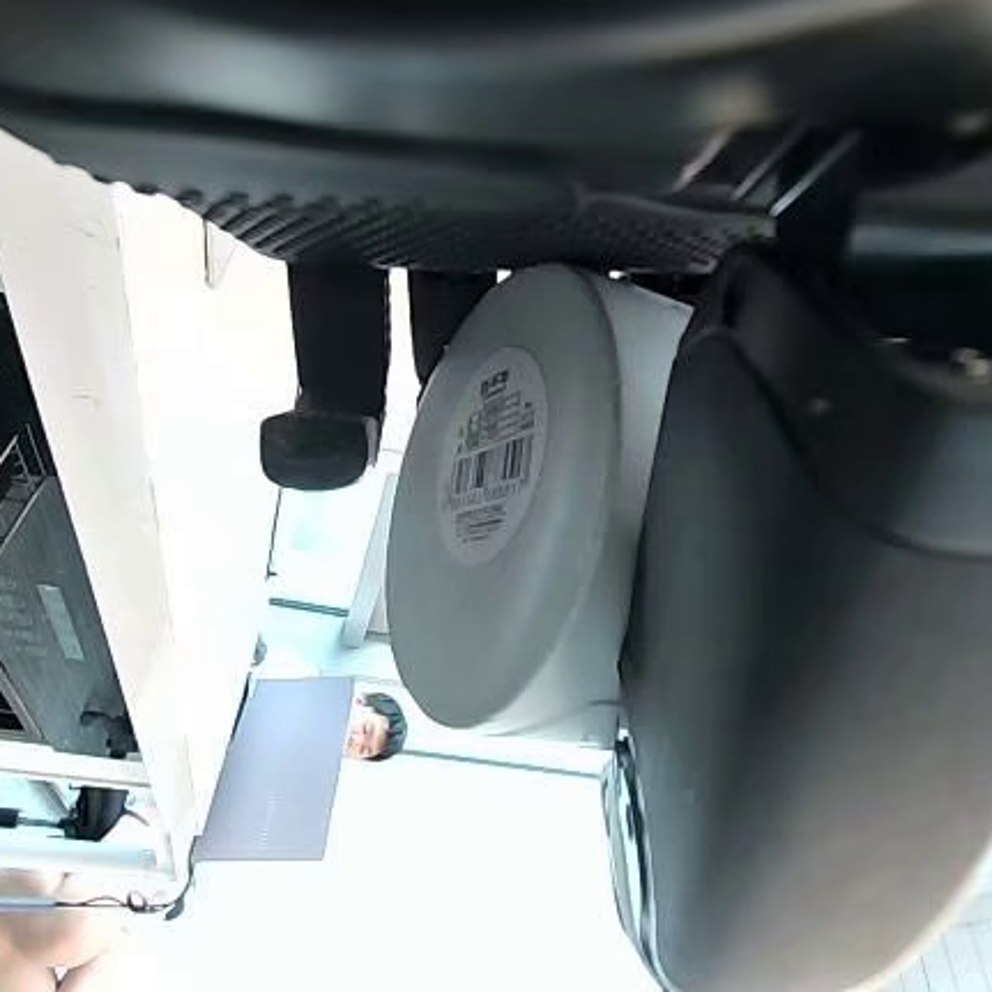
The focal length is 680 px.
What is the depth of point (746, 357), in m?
0.056
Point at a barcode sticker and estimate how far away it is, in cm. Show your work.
Pixel: (496, 440)
Edges: (476, 562), (509, 348)
Span in the image = √((509 - 476)² + (562 - 348)²) = 217 px
Physical span ≈ 3.0 cm
Distance from the camera = focal length × physical span / span in the image = 680 × 3.0 / 217 = 9.4 cm
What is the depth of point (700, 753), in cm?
6.2
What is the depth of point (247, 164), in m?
0.054
